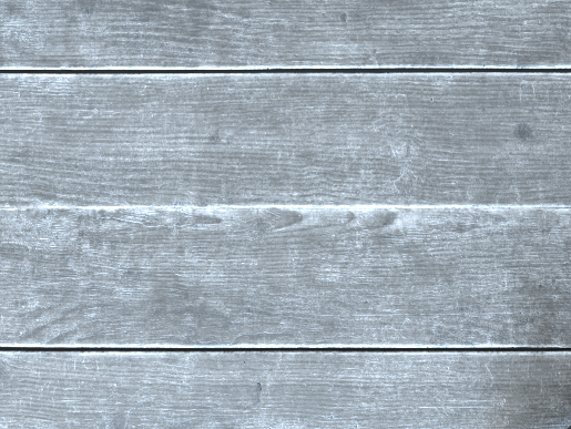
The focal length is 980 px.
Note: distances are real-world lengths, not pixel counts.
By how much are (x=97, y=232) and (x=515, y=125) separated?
0.54 m

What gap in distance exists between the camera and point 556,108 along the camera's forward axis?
3.94 feet

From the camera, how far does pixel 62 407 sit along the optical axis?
127 cm

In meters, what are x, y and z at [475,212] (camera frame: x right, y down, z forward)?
(0.24, 0.00, 1.22)

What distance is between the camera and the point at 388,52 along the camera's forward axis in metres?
1.22

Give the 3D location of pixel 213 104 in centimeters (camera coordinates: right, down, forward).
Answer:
(-9, -14, 124)

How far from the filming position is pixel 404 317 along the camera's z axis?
48.4 inches

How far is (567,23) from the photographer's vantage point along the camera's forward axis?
1.20 metres

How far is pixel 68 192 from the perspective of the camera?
1.26 meters

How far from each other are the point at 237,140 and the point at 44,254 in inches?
10.9

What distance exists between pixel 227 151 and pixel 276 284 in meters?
0.18

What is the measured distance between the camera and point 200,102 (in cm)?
124

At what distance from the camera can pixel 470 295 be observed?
1221 mm

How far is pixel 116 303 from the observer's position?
1.26 meters

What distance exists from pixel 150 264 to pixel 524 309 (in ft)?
1.53

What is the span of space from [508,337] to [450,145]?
24 centimetres

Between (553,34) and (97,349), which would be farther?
(97,349)

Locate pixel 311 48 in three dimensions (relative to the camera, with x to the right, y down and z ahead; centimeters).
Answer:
(3, -21, 122)

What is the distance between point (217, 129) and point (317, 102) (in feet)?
0.43
